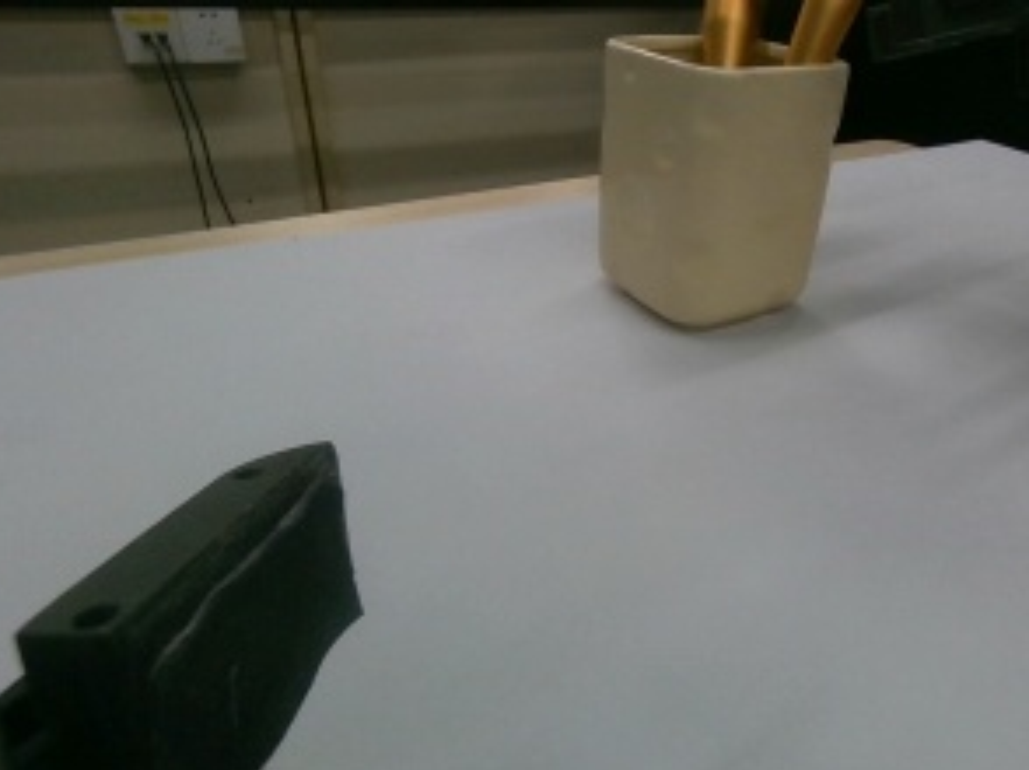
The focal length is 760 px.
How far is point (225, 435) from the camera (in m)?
0.252
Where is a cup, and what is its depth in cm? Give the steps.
Location: (715, 141)
Opposite edges: (714, 324), (726, 73)
Size in pixels = √((726 - 714)² + (324 - 73)²) = 251 px
Actual size ≈ 10.0 cm
Distance from the camera = focal length × actual size / size in pixels = 760 × 10.0 / 251 = 30.3 cm
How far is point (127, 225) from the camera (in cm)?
124.8
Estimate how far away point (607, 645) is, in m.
0.190
